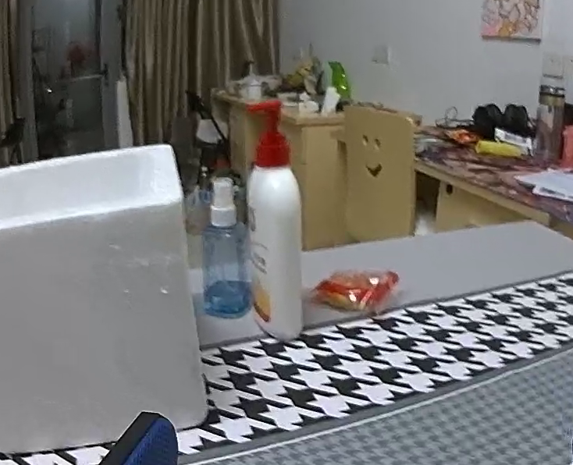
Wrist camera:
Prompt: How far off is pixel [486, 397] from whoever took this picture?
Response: Seen from the camera, pixel [486, 397] lies at a depth of 0.32 metres.

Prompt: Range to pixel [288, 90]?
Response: The range from the camera to pixel [288, 90] is 2.94 metres.

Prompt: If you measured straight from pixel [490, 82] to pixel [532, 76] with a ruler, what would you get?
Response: Straight-line distance, pixel [490, 82] to pixel [532, 76]: 0.21 metres.

